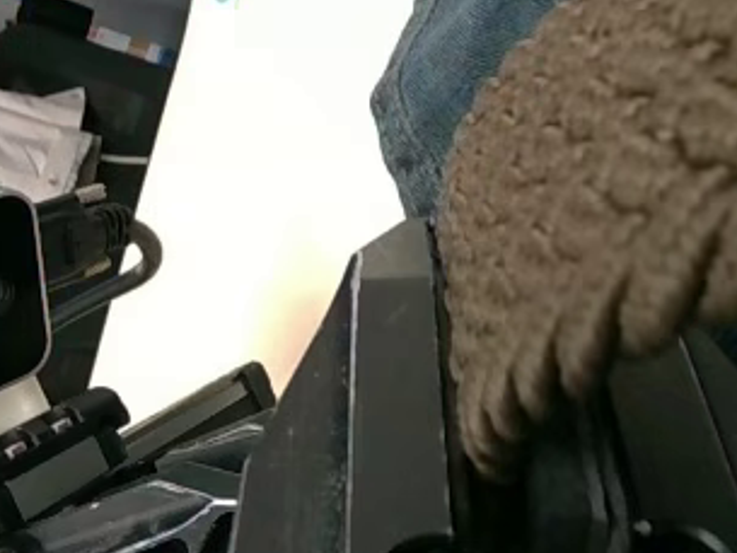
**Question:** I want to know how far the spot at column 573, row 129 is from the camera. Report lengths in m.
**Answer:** ~0.065 m

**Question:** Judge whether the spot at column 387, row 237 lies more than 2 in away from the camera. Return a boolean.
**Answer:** True

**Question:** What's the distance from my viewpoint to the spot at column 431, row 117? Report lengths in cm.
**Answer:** ~19.3 cm

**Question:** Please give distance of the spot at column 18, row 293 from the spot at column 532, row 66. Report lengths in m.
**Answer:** ~0.141 m

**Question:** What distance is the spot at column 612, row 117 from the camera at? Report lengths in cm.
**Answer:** ~6.2 cm

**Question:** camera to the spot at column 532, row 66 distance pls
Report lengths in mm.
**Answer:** ~75 mm

